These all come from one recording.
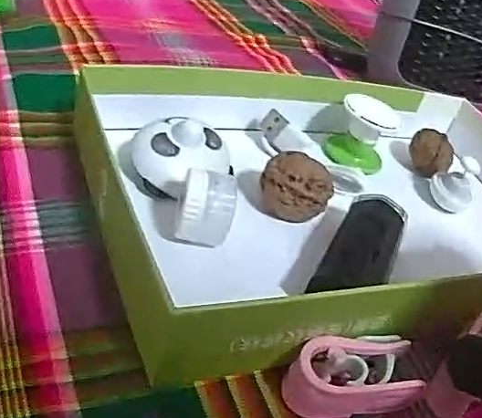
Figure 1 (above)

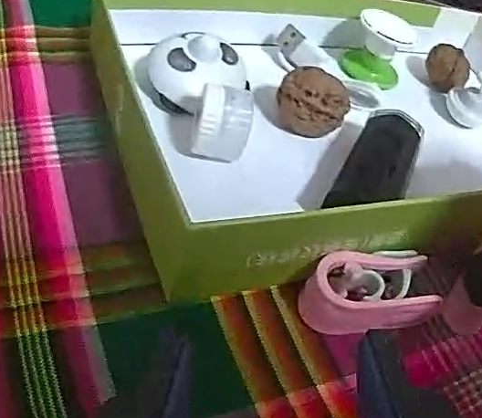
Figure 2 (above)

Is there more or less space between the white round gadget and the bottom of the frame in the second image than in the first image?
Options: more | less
more

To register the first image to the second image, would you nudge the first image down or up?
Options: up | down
up

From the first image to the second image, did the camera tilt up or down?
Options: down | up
down

